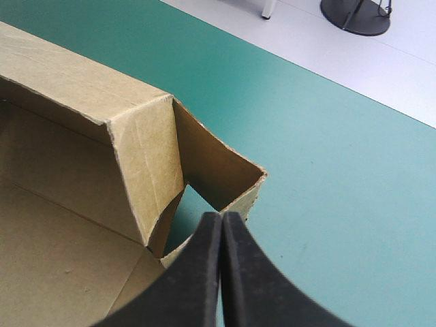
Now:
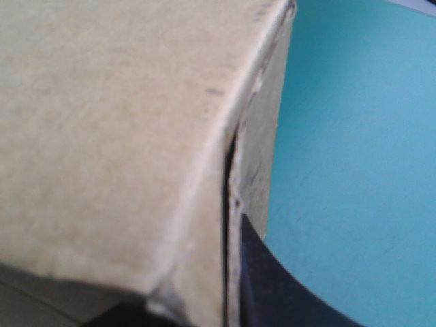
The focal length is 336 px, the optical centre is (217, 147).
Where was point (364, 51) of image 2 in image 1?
[245, 79]
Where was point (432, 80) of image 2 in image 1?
[279, 98]
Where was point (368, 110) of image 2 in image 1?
[242, 115]
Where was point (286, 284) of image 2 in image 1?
on the gripper
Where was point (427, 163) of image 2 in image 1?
[268, 145]
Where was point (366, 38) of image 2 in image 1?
[247, 71]
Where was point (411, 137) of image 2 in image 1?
[262, 131]
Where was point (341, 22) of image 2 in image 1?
[233, 59]
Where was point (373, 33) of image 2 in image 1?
[252, 67]
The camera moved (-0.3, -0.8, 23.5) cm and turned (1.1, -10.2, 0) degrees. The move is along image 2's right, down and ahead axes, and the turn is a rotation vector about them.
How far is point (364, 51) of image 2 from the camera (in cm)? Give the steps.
Match in image 1: (245, 79)
Lens distortion: small
Without the rotation = (245, 79) rotated by (-1.1, 10.2, 0) degrees = (307, 84)
Disparity in x = 307 - 364 = -57 px
Pixels from centre = 307 - 217 = 90 px
Depth = (focal length * move right - pixels from centre * move ahead) / disparity = (336 * (-0.3) - 90 * 23.5) / (-57) = (-100.8 - 2115) / (-57) = -2215.8 / (-57) = 38.9 cm
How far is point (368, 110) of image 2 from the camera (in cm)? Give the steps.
Match in image 1: (242, 115)
Lens distortion: small
Without the rotation = (242, 115) rotated by (-1.1, 10.2, 0) degrees = (304, 121)
Disparity in x = 304 - 368 = -64 px
Pixels from centre = 304 - 217 = 87 px
Depth = (focal length * move right - pixels from centre * move ahead) / disparity = (336 * (-0.3) - 87 * 23.5) / (-64) = (-100.8 - 2044.5) / (-64) = -2145.3 / (-64) = 33.5 cm
